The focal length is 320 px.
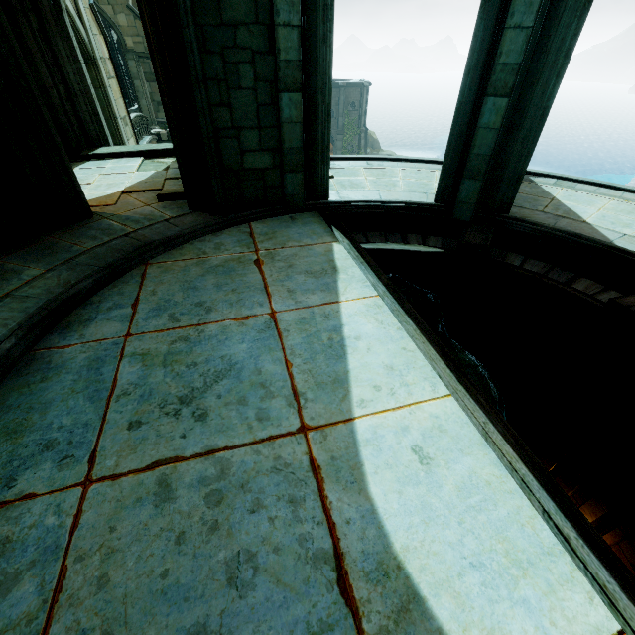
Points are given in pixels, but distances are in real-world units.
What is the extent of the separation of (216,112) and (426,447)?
216 inches

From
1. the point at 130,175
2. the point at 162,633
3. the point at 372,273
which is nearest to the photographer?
the point at 162,633

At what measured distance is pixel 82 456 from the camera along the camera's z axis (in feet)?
7.98

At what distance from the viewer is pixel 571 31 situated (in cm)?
433

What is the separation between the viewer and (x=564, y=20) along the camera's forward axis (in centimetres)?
427

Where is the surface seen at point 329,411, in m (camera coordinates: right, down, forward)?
(0.11, 0.82, 2.76)

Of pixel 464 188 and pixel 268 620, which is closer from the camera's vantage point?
pixel 268 620

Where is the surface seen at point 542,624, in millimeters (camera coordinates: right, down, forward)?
(1224, 1673, 1729)

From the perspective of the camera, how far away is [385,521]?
6.92 feet

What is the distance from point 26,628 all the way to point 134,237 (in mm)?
4840

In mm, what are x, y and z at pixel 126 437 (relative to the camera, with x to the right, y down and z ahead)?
(-1542, 965, 2562)

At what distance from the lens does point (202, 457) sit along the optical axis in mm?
2434

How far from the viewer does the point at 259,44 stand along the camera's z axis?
4629 mm

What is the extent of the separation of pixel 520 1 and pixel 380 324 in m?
4.73

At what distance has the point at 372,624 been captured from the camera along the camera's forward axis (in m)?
1.72

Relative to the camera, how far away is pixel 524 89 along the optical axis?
15.9ft

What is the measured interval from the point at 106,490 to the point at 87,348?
1.68m

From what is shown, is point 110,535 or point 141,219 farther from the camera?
point 141,219

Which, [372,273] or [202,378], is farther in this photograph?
[372,273]

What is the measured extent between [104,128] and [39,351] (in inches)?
374

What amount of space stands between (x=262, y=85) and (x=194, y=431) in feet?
16.7

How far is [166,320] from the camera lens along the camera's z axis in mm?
3689

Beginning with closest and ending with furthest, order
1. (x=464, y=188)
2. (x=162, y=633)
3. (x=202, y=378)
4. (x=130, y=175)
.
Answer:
(x=162, y=633)
(x=202, y=378)
(x=464, y=188)
(x=130, y=175)
